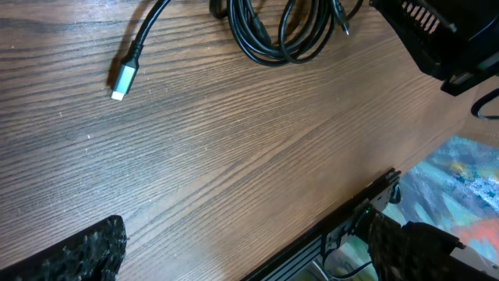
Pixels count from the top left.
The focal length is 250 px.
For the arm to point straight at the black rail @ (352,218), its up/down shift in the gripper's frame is 25.2 cm down.
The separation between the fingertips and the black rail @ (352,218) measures 41.4 cm.
